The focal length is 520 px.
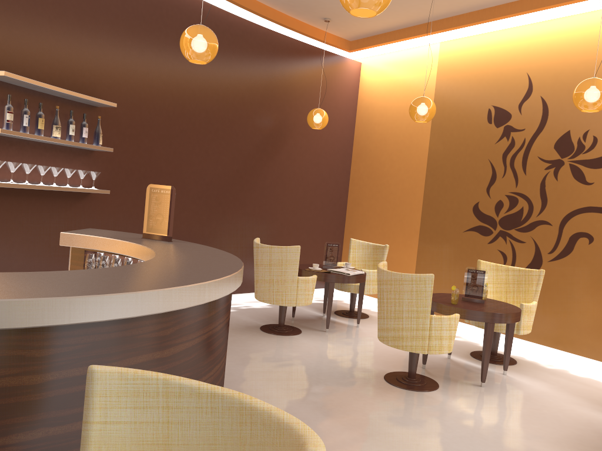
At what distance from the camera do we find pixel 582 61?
19.0 feet

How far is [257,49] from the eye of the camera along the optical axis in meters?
7.09

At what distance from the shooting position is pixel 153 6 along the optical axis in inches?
227

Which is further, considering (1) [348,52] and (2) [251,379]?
(1) [348,52]

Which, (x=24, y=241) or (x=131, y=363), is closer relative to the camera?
(x=131, y=363)

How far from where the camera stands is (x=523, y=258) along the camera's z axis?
245 inches

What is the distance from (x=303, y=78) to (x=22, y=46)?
4112 mm

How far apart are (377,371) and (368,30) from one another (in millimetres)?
4924

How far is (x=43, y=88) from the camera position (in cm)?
450

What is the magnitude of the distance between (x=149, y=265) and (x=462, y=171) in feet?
17.2

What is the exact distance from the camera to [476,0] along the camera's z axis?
19.9 ft

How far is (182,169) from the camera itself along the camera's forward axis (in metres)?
6.37

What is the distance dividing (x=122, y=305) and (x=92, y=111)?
3.87 meters

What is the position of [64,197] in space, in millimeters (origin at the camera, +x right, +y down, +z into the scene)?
(-2290, -271, 5058)

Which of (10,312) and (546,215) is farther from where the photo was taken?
(546,215)

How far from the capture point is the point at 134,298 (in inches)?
78.2

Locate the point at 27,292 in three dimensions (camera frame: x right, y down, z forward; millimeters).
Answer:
(-946, 233, 1803)

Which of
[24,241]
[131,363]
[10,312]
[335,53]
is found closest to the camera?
[10,312]

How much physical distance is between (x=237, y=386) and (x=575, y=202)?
4215mm

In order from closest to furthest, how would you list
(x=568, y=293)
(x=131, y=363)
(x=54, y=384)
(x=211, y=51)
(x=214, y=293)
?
(x=54, y=384) → (x=131, y=363) → (x=214, y=293) → (x=211, y=51) → (x=568, y=293)

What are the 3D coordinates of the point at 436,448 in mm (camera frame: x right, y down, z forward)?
(872, 1435, 3353)

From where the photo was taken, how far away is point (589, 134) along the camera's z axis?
18.7ft

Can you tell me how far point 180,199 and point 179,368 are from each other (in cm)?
429
